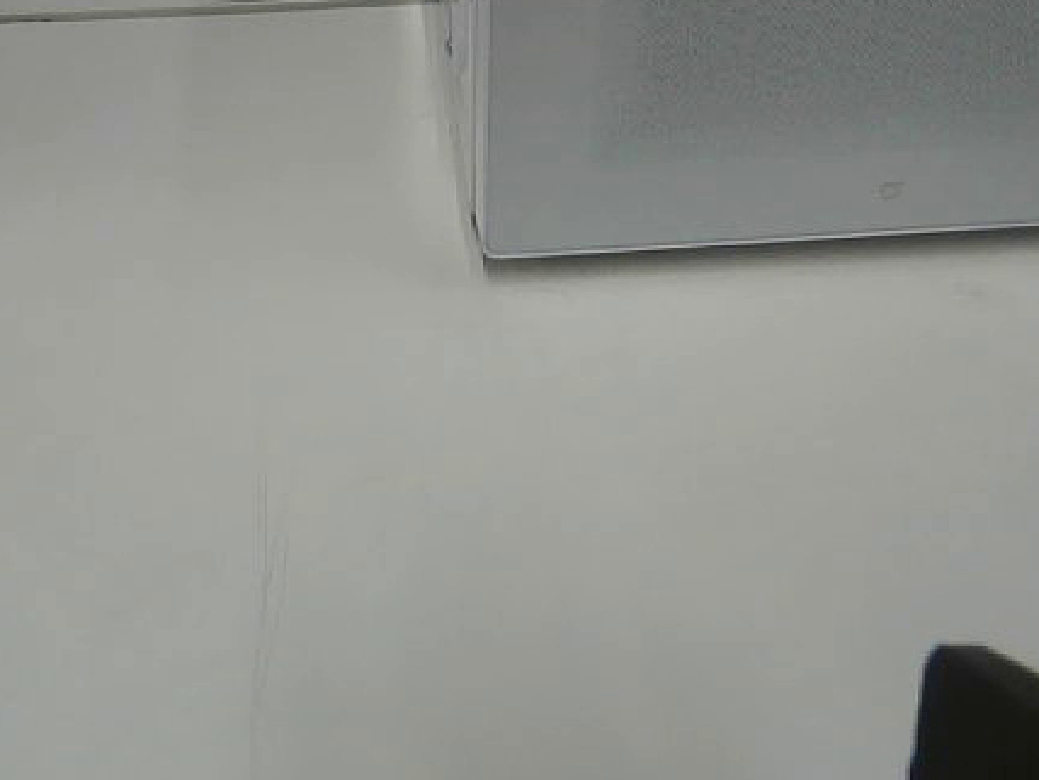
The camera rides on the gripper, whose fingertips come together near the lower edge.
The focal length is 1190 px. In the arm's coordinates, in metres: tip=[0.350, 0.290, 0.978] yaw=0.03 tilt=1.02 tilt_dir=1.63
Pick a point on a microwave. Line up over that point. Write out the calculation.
Microwave: pixel (663, 88)
Where the gripper would land: below the image
Offset right in the image ≈ 0.084 m
Offset up in the image ≈ 0.353 m
Image right, in the arm's axes = (cos(yaw), sin(yaw)) = (cos(0.03), sin(0.03)) = (1.000, 0.030)
Image up, in the arm's axes = (-sin(yaw), cos(yaw)) = (-0.030, 1.000)
Move = offset right × image right + offset up × image up = 0.084 × (1.000, 0.030) + 0.353 × (-0.030, 1.000) = (0.073, 0.356) m
New position = tip + move = (0.350, 0.290) + (0.073, 0.356) = (0.423, 0.646) m
Distance to move = √(0.073² + 0.356²) = 0.363 m
Lined up to begin with (within 0.02 m)? 0.363 ≥ 0.02, so no
